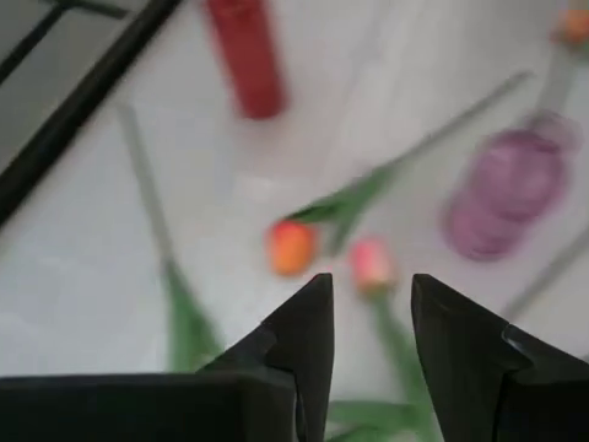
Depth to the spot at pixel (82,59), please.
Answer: about 46.6 centimeters
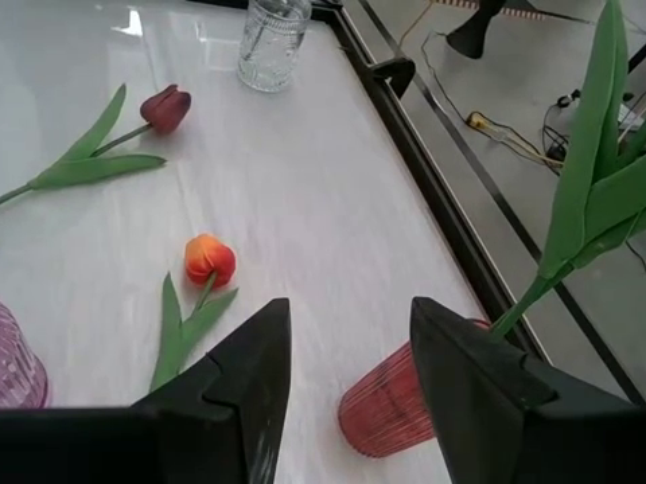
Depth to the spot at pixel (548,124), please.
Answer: about 266.1 centimeters
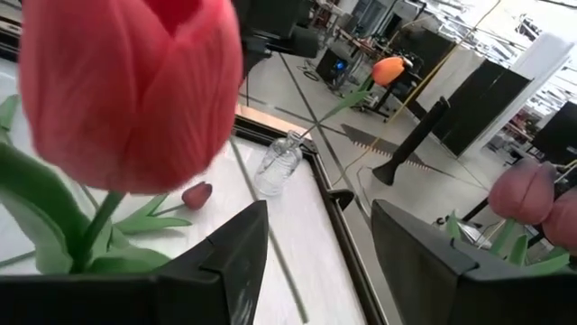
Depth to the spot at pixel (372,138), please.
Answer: about 415.4 centimeters
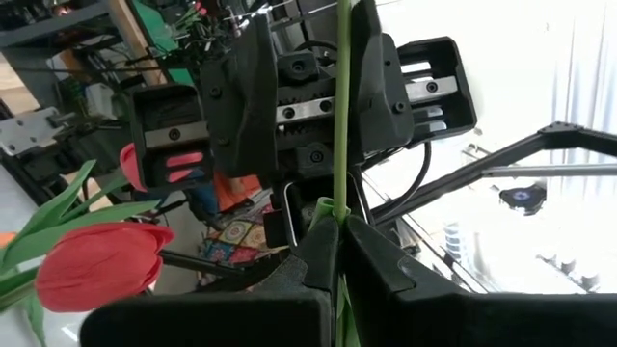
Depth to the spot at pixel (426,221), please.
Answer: about 380.8 centimeters
